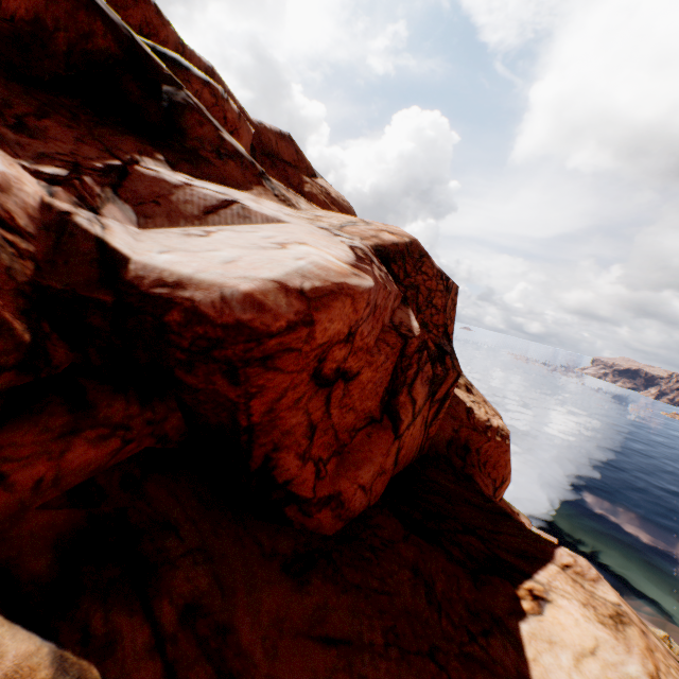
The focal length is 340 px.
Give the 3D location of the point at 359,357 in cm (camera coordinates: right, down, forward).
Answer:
(44, 39, 753)

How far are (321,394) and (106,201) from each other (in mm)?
6093

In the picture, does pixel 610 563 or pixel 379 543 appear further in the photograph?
pixel 610 563

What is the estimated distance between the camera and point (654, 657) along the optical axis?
6.63 m

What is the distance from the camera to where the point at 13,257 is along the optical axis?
16.0ft

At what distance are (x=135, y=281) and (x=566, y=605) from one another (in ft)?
35.7

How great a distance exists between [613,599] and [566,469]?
59981mm

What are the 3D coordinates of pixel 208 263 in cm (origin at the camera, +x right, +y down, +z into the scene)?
(-232, -134, 601)

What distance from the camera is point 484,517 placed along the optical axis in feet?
33.1

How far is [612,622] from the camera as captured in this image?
7082mm

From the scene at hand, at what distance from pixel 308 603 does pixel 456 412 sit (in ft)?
43.4

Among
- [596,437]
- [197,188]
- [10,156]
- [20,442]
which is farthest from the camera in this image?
[596,437]

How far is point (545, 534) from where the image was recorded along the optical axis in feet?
121

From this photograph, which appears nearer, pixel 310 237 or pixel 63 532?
pixel 63 532

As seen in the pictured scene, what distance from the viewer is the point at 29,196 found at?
18.2 ft

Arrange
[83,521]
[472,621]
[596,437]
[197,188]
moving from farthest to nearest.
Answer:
[596,437] → [197,188] → [472,621] → [83,521]

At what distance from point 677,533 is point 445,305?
57429 millimetres

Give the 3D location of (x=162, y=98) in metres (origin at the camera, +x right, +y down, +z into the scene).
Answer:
(-5.82, -7.95, 11.18)

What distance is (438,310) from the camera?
1221cm

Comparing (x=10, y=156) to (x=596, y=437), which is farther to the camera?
(x=596, y=437)

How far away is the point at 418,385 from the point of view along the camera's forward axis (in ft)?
33.6

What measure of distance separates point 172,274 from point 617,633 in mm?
11058

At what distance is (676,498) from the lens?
181 ft
